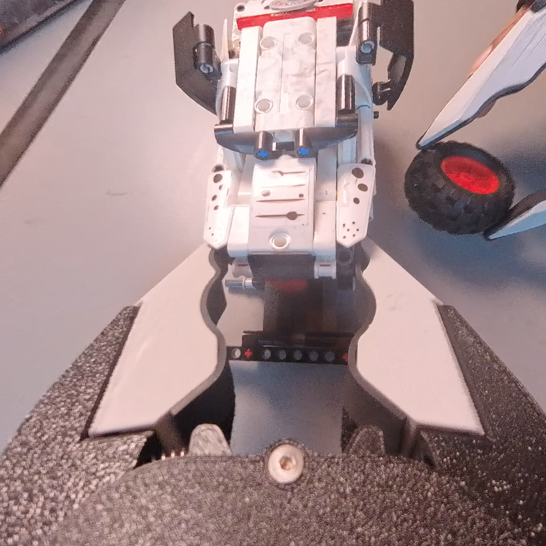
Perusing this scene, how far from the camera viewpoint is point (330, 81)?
117 mm

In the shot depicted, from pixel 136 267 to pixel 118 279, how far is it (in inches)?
0.48

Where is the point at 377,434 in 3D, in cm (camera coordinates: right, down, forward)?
(2.1, 3.1, 5.9)

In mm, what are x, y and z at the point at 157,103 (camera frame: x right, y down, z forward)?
(-89, -133, 247)

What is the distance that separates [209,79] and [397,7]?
3.15 inches

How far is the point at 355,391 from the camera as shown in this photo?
0.238 ft

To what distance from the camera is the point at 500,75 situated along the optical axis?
0.429 feet

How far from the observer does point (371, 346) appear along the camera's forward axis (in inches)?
3.08

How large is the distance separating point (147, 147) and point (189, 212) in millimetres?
67

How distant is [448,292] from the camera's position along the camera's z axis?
0.570ft

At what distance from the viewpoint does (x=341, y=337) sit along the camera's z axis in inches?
5.79

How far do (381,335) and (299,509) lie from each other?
0.152 ft

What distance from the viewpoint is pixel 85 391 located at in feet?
0.233

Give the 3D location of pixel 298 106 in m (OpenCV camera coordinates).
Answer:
(0.010, -0.064, 0.117)

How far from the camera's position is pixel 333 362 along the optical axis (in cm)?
14.9

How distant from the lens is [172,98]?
0.247 meters
